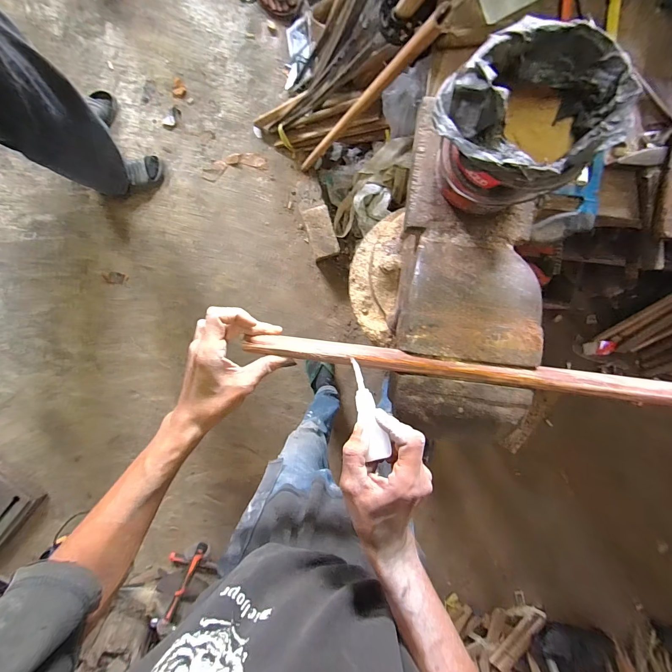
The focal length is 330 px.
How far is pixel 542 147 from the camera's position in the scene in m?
0.318

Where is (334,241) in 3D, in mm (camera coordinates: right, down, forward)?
(-5, -327, 1160)

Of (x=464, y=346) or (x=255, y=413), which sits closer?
(x=464, y=346)

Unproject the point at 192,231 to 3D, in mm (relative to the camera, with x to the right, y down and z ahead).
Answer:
(-550, -400, 1273)

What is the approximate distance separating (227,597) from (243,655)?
0.164 ft

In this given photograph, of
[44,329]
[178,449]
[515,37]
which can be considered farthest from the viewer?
[44,329]

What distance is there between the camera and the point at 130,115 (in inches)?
48.78

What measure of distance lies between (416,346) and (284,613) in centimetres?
27.8

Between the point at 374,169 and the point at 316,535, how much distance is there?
0.964 meters

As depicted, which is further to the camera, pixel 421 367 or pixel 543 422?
pixel 543 422

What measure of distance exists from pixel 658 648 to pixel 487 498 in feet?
3.926

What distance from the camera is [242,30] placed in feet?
3.988

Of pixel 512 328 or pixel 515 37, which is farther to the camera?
pixel 512 328

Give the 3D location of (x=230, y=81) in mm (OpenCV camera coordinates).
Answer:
(-388, -932, 1221)

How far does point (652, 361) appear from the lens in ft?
4.259

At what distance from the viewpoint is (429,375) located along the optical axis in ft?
1.175

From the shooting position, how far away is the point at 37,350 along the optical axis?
132.3cm

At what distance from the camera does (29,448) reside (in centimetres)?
139.3

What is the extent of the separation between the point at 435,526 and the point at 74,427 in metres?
1.653

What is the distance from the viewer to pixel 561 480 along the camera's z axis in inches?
58.53

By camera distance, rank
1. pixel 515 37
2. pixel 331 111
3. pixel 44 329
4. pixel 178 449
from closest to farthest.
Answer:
1. pixel 515 37
2. pixel 178 449
3. pixel 331 111
4. pixel 44 329

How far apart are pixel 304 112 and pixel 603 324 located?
1369mm

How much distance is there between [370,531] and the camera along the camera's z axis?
0.995 ft
